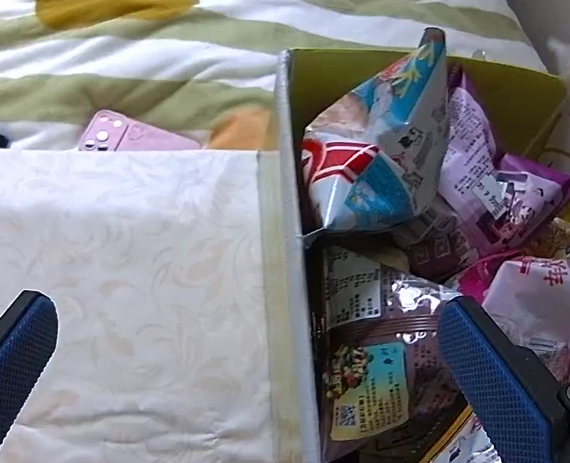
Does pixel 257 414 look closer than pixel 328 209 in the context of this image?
No

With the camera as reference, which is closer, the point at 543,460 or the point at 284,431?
the point at 543,460

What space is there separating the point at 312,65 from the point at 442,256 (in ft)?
0.453

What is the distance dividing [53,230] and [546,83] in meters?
0.399

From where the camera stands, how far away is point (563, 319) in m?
0.204

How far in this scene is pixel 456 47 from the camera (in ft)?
2.437

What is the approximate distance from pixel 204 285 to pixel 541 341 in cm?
22.2

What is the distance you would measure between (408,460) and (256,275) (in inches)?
6.76

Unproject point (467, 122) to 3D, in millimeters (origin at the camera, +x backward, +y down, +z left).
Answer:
(-267, -66, -119)

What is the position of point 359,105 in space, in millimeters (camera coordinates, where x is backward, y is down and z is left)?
(-236, -68, -41)

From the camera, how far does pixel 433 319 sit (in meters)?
0.203

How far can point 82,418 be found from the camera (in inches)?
10.30

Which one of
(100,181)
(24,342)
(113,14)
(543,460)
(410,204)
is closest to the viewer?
(543,460)

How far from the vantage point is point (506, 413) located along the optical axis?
85 mm

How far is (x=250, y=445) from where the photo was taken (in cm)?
28.3

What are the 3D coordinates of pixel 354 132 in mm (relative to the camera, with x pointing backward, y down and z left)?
(-226, -50, -36)

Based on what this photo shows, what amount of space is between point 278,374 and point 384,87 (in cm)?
17.4

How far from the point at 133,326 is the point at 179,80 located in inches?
15.59

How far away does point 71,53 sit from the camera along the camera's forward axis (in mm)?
546

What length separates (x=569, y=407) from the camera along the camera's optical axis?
0.072 m

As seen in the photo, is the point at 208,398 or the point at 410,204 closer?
the point at 410,204

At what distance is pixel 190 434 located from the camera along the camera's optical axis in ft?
0.907

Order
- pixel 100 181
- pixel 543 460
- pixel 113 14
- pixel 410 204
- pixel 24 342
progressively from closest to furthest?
1. pixel 543 460
2. pixel 24 342
3. pixel 410 204
4. pixel 100 181
5. pixel 113 14
